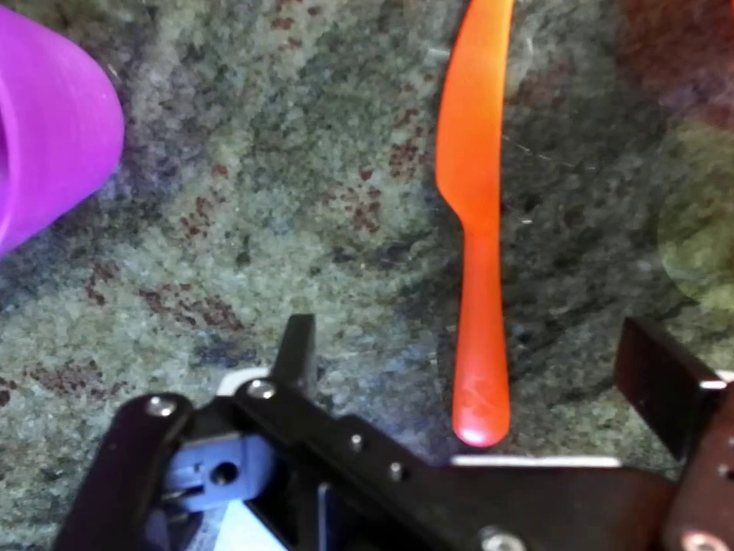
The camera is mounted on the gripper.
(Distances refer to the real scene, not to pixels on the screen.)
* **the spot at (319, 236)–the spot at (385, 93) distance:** 6 centimeters
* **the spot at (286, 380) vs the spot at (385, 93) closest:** The spot at (286, 380)
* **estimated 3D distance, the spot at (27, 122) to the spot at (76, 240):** 10 centimeters
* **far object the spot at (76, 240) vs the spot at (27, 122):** The spot at (76, 240)
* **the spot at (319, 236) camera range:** 21 centimeters
